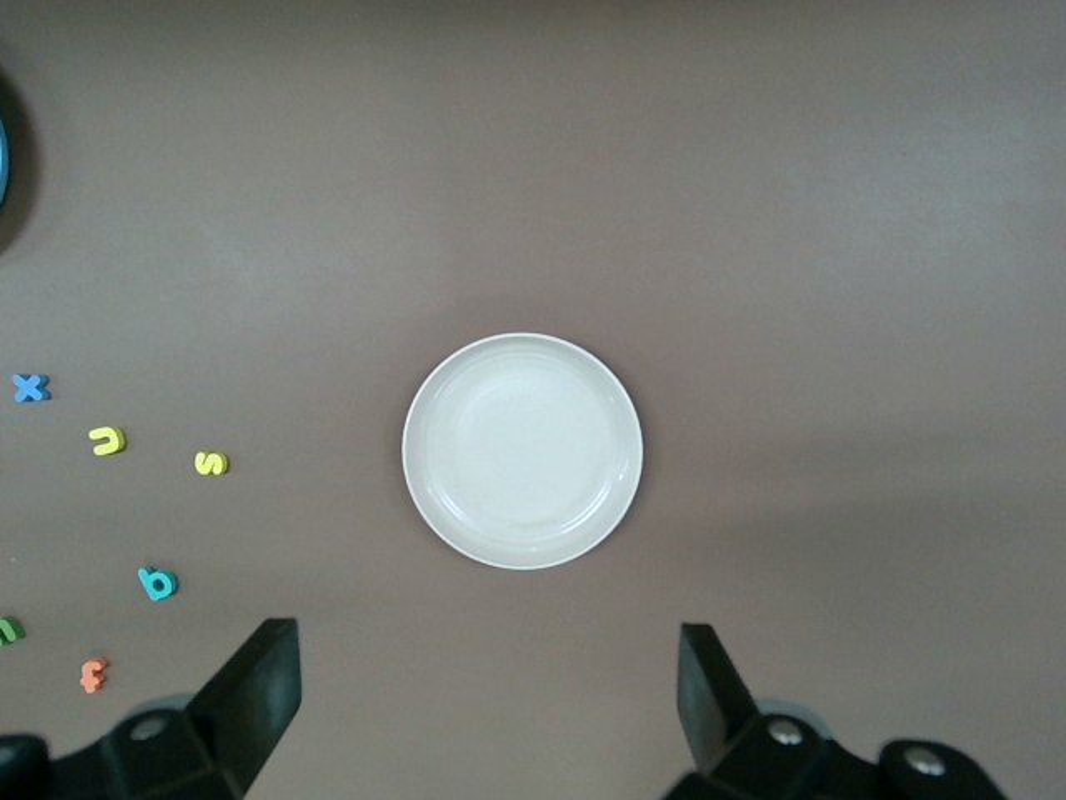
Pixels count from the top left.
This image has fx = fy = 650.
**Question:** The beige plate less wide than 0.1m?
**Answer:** no

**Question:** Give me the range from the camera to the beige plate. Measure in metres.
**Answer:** 0.551

